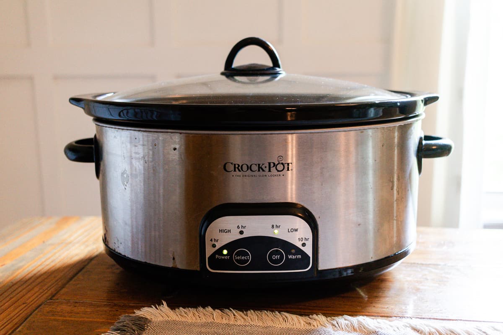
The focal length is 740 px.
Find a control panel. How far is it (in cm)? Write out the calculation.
Position in the image: (258, 244)
Edges: (204, 244), (312, 244)
Size in the image = 312 − 204 = 108 px
Physical size ≈ 11.8 cm
Distance from the camera = focal length × physical size / size in the image = 740 × 11.8 / 108 = 80.9 cm
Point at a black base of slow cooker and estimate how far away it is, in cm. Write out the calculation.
Position in the image: (317, 278)
Edges: (108, 256), (413, 248)
Size in the image = √((413 − 108)² + (256 − 248)²) = 305 px
Physical size ≈ 34.6 cm
Distance from the camera = focal length × physical size / size in the image = 740 × 34.6 / 305 = 83.9 cm
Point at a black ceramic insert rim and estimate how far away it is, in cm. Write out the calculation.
Position in the image: (256, 112)
Edges: (75, 104), (437, 97)
Size in the image = √((437 − 75)² + (104 − 97)²) = 362 px
Physical size ≈ 38.3 cm
Distance from the camera = focal length × physical size / size in the image = 740 × 38.3 / 362 = 78.3 cm
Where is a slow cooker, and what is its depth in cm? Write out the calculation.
Position in the image: (257, 173)
Edges: (67, 155), (444, 155)
Size in the image = 444 − 67 = 377 px
Physical size ≈ 41.6 cm
Distance from the camera = focal length × physical size / size in the image = 740 × 41.6 / 377 = 81.7 cm
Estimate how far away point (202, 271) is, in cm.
82.4
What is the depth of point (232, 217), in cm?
80.2
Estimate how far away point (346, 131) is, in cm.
80.3
